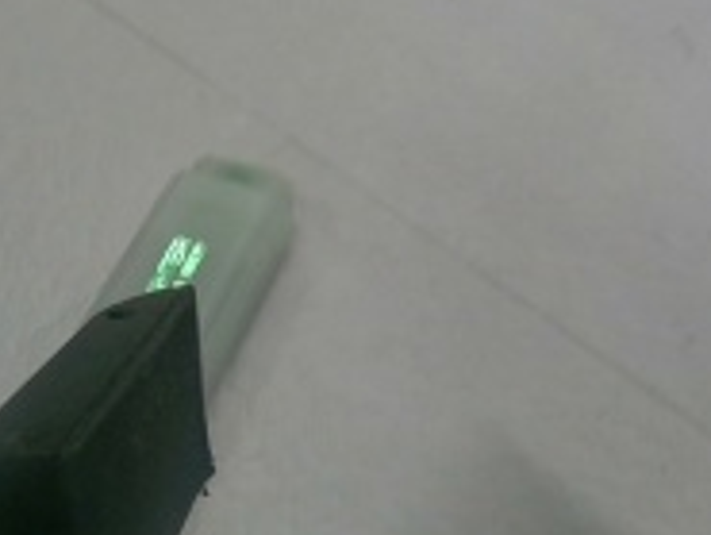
Query: Estimate the distance from the camera to the spot at pixel <113, 529>. Give it in millimetres.
Result: around 75 mm
Query: Which one is more in the foreground, the spot at pixel <155, 402> or the spot at pixel <513, 105>?
Result: the spot at pixel <155, 402>
Query: i need the depth for the spot at pixel <589, 502>
Give it in millimetres.
Result: around 136 mm
Query: From this vantage point, how far off is the spot at pixel <693, 317> in millimetres?
Result: around 155 mm
Query: Quick one: depth of the spot at pixel <317, 5> in millimetres?
Result: around 211 mm
Query: How far from the camera would you say the spot at pixel <282, 390> is in millimetres?
Result: around 150 mm
Query: Length of the straight line joining the spot at pixel <589, 502> and the spot at pixel <693, 317> in millimetres?
Result: around 44 mm
Query: How far is the spot at pixel <282, 390> to the spot at pixel <317, 5> in millimetres?
Result: around 106 mm
